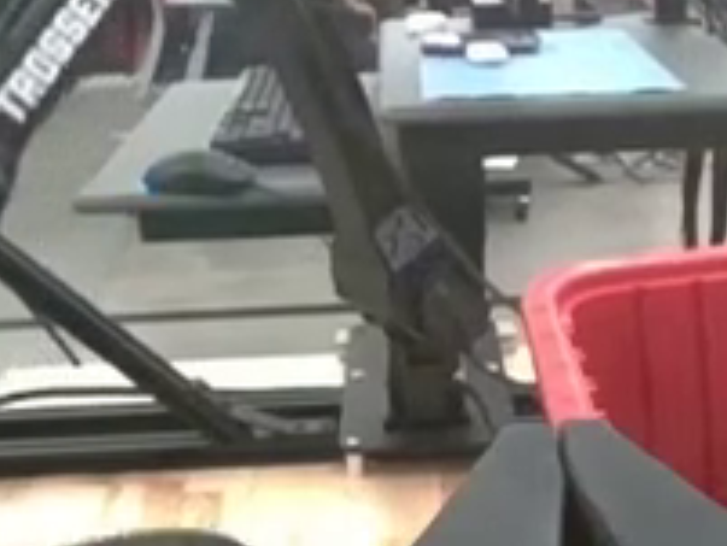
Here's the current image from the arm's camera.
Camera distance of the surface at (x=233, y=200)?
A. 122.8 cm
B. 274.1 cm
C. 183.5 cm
A
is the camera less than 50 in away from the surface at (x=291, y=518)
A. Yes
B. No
A
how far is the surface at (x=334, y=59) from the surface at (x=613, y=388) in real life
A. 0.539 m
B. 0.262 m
B
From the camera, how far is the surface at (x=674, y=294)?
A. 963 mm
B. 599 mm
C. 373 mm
B
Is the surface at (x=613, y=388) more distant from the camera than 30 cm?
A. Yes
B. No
A
